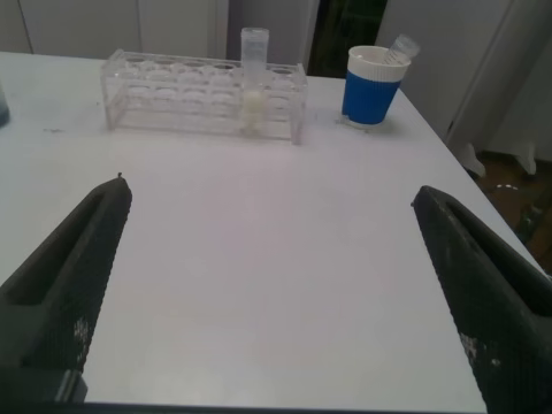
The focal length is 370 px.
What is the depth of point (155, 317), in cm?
25.8
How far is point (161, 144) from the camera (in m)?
0.437
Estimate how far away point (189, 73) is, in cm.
45.1
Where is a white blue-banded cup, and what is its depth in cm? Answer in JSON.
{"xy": [375, 76], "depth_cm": 45.5}
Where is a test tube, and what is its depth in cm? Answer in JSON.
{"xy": [403, 50], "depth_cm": 46.7}
